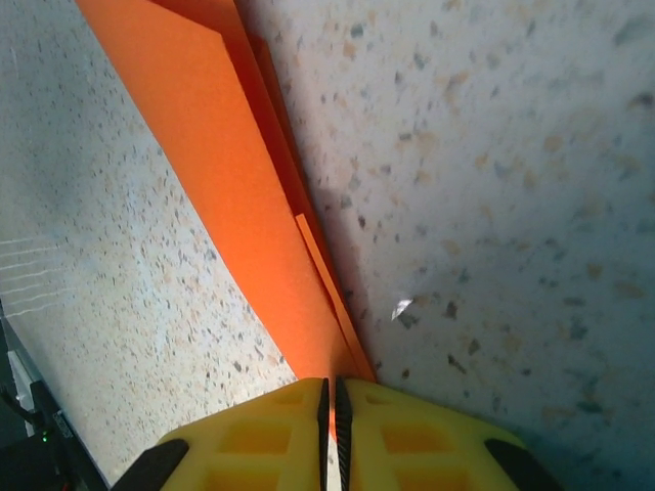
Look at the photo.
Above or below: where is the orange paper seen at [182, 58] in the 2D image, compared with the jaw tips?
In the 2D image, the orange paper seen at [182, 58] is above the jaw tips.
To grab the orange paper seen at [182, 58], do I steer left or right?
With respect to the fingers, the orange paper seen at [182, 58] is located on the left.
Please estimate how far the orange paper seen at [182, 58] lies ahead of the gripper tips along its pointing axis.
The forward distance from the fingertips along the tool axis to the orange paper seen at [182, 58] is 0.041 meters.
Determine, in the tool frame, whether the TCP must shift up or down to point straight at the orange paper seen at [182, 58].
For pointing at the orange paper seen at [182, 58], the required vertical shift in the tool frame is up.
